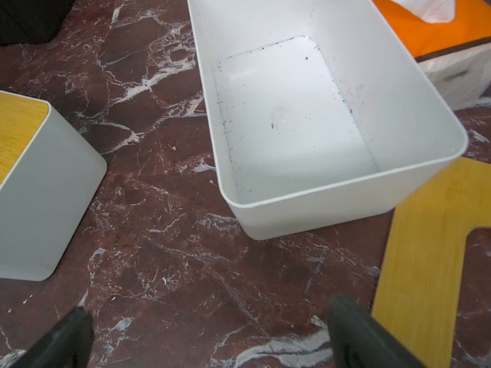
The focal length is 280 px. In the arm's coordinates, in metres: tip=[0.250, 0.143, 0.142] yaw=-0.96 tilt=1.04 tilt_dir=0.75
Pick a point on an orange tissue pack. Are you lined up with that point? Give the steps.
Orange tissue pack: at (453, 26)
Where the gripper would land if lowered straight down: (250, 324)
Gap right in the picture ~ 0.158 m
Gap up in the picture ~ 0.161 m
Picture right, in the arm's axes = (cos(yaw), sin(yaw)) = (cos(-0.96), sin(-0.96)) = (0.574, -0.819)
Picture up, in the arm's axes = (-sin(yaw), cos(yaw)) = (0.819, 0.574)
Move = gap right * picture right + gap up * picture up = 0.158 * (0.574, -0.819) + 0.161 * (0.819, 0.574) = (0.223, -0.037) m
Goal = tip + move = (0.250, 0.143) + (0.223, -0.037) = (0.473, 0.106) m
Length of the move = sqrt(0.223**2 + (-0.037)**2) = 0.226 m
Lined up (within 0.02 m)? 0.226 >= 0.02, so no
